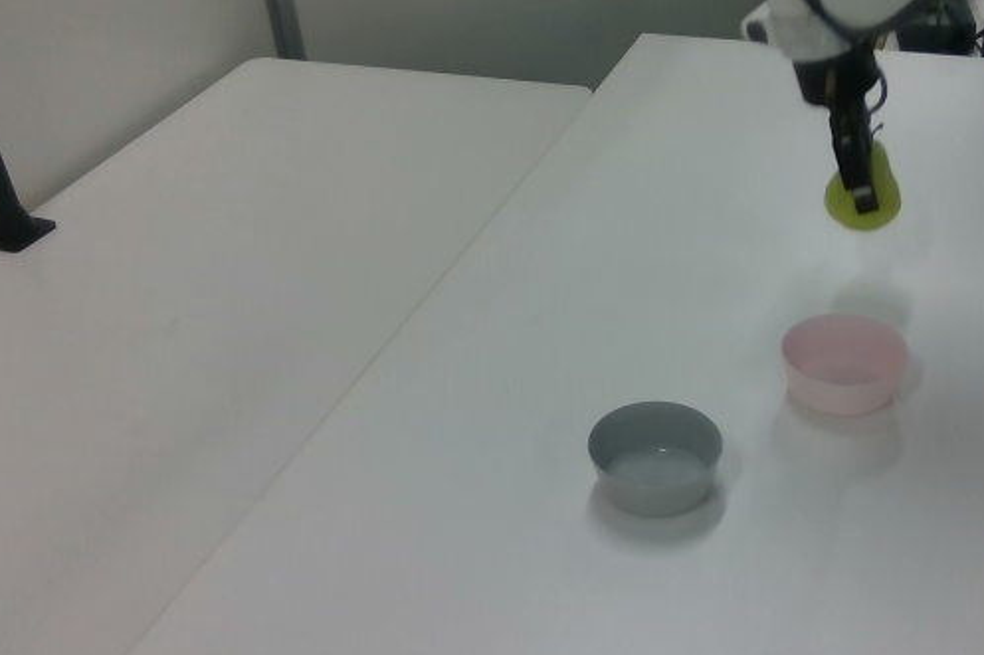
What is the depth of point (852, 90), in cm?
112.4
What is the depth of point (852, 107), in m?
1.14
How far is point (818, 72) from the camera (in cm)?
111.6
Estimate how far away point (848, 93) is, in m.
1.13
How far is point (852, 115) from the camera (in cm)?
113.9
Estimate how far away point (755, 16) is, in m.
1.15
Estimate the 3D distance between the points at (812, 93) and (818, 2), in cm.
17.1
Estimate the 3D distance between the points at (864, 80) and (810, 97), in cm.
5.2
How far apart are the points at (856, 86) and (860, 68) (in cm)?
1.6
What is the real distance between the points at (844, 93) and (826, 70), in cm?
2.9
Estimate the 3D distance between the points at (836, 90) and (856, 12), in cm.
17.1
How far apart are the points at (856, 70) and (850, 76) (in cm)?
0.7
